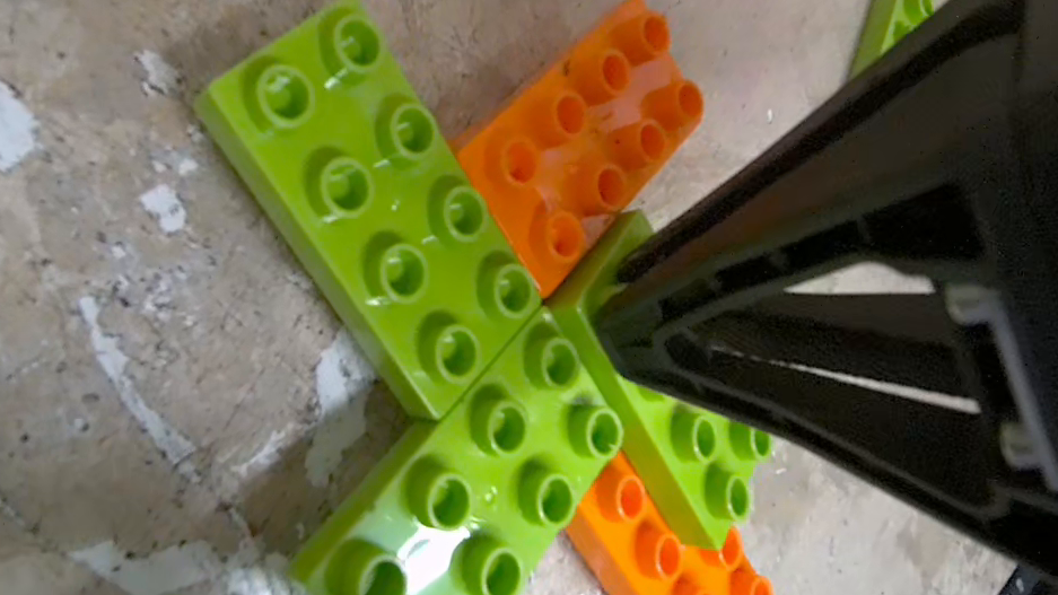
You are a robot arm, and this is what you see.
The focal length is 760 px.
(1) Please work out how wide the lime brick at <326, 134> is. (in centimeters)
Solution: About 3.2 cm.
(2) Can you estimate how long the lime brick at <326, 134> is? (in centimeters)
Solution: About 6.2 cm.
